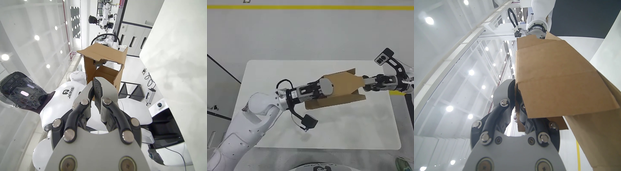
[request] Can you see whether the spot at pixel column 36, row 2 or the spot at pixel column 59, row 105 is farther from the camera?
[reply] the spot at pixel column 36, row 2
[request] Can you tell how far the spot at pixel column 29, row 60 is from the camera (centimeters)?
[reply] 368 centimetres
[request] How far does the spot at pixel column 123, row 80 lie from the point of view of this shot (centimeters)?
[reply] 297 centimetres
